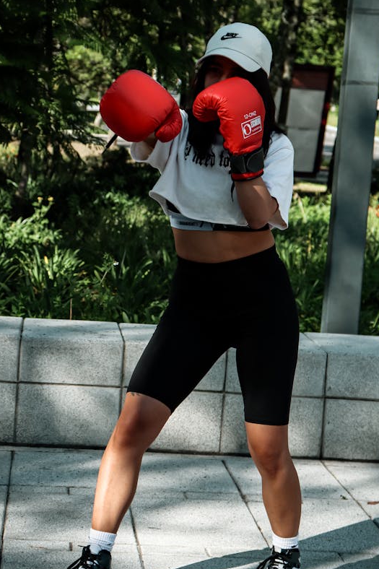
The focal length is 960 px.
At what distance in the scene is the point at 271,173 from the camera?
2891 mm

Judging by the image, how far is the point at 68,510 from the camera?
3.86 m

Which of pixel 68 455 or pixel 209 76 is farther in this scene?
pixel 68 455

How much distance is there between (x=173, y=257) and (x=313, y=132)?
1039 cm

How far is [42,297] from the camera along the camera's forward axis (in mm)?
5707

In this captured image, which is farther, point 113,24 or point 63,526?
point 113,24

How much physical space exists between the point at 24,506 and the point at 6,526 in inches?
8.8

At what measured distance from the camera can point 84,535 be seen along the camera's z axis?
3.60m

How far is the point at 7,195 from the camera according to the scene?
1090 cm

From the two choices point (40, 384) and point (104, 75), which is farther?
point (104, 75)

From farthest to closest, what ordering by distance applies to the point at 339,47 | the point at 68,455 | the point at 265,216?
the point at 339,47, the point at 68,455, the point at 265,216

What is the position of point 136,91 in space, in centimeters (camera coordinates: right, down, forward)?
(-15, -55, 274)

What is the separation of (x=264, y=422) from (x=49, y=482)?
4.89ft

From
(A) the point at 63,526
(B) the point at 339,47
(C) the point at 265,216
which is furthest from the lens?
(B) the point at 339,47

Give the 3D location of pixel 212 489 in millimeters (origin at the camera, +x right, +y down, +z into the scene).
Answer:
(103, 915, 4301)

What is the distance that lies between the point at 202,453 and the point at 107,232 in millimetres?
3484

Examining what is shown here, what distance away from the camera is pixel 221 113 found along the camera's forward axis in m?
2.70

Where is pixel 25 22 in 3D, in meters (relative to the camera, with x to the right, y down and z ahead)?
(-1.23, -1.97, 7.22)

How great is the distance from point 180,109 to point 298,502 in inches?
53.2

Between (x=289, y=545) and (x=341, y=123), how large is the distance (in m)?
2.81

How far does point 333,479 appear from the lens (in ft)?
15.1

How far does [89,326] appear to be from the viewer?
4994 millimetres

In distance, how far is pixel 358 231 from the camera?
17.6ft
